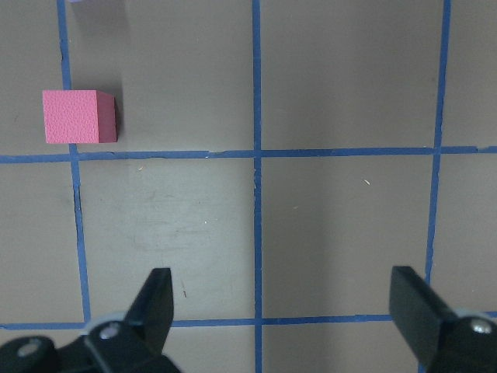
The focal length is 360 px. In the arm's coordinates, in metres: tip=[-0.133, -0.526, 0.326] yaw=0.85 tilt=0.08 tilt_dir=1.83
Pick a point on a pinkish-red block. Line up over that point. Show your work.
Pinkish-red block: at (80, 116)
Where the gripper would land: (257, 180)
Offset right in the picture ≈ -0.200 m
Offset up in the picture ≈ 0.084 m
Picture right, in the arm's axes = (cos(yaw), sin(yaw)) = (cos(0.85), sin(0.85)) = (0.660, 0.751)
Picture up, in the arm's axes = (-sin(yaw), cos(yaw)) = (-0.751, 0.660)
Move = offset right * picture right + offset up * picture up = -0.200 * (0.660, 0.751) + 0.084 * (-0.751, 0.660) = (-0.195, -0.095) m
Target = tip + move = (-0.133, -0.526) + (-0.195, -0.095) = (-0.328, -0.621) m
Distance to move = sqrt((-0.195)^2 + (-0.095)^2) = 0.217 m
Lined up before the move (within 0.02 m)? 0.217 >= 0.02, so no
